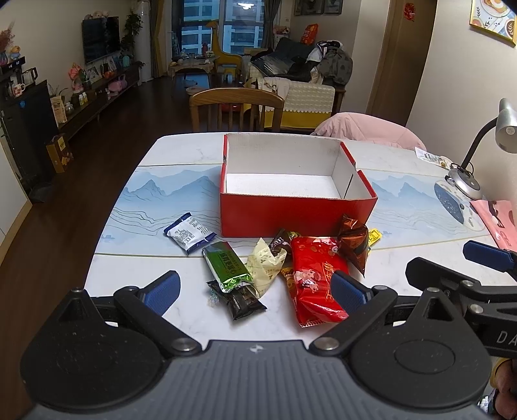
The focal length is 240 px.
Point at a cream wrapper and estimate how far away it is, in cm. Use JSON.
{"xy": [265, 267], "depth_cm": 35.5}
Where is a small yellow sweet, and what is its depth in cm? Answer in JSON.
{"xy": [374, 236], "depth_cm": 45.8}
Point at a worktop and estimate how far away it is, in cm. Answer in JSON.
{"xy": [395, 261], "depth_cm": 42.8}
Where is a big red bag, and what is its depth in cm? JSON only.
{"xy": [318, 278], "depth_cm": 33.8}
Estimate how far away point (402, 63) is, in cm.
175.6
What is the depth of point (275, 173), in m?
0.597
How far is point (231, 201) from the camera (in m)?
0.380
